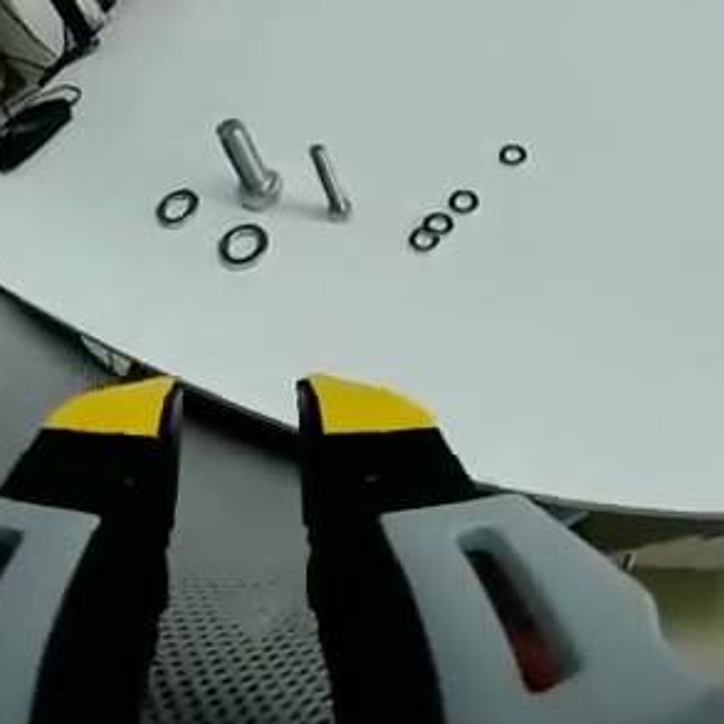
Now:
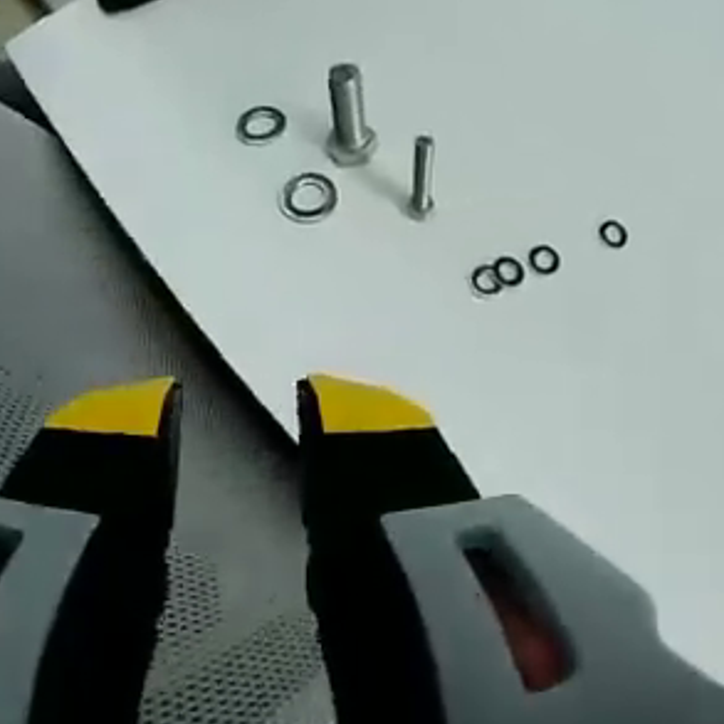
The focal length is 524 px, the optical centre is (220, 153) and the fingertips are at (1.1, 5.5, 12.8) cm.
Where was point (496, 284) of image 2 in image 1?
[433, 238]
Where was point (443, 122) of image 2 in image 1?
[329, 137]
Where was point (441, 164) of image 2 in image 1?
[338, 164]
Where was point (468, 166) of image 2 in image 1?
[364, 162]
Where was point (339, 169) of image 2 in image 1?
[258, 213]
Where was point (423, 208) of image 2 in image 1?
[343, 210]
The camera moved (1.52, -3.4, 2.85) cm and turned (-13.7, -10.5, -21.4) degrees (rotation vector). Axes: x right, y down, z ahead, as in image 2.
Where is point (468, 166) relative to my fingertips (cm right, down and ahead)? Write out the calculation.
Same point in image 1: (364, 162)
Lens distortion: noticeable, but triangulation still works here
With the camera's turn undone = (364, 162) rotated by (13.7, 10.5, 21.4) degrees = (484, 110)
Shift in y = 110 - 166 = -56 px
Pixels from centre = 110 - 153 = -43 px
Depth = (focal length * move down - pixels from centre * move ahead) / shift = (524 * (-3.4) - (-43) * 2.85) / (-56) = (-1781.6 - (-122.55)) / (-56) = -1659.05 / (-56) = 29.6 cm
Right of the camera ~ 15.2 cm
Down from the camera ~ 0.8 cm
Offset = (right, down, depth) - fingertips = (15.2, 0.8, 29.6) - (1.1, 5.5, 12.8) = (14.1, -4.7, 16.8) cm
If I closed now, would that point be between the fingertips? no
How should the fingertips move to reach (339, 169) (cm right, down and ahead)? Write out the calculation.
Same point in image 1: (258, 213)
Lens distortion: small
With the camera's turn undone = (258, 213) rotated by (13.7, 10.5, 21.4) degrees = (353, 118)
Shift in y = 118 - 169 = -51 px
Pixels from centre = 118 - 153 = -35 px
Depth = (focal length * move down - pixels from centre * move ahead) / shift = (524 * (-3.4) - (-35) * 2.85) / (-51) = (-1781.6 - (-99.75)) / (-51) = -1681.85 / (-51) = 33.0 cm
Right of the camera ~ 7.7 cm
Down from the camera ~ 1.0 cm
Offset = (right, down, depth) - fingertips = (7.7, 1.0, 33.0) - (1.1, 5.5, 12.8) = (6.6, -4.5, 20.2) cm
If I closed now, would that point be between the fingertips? no
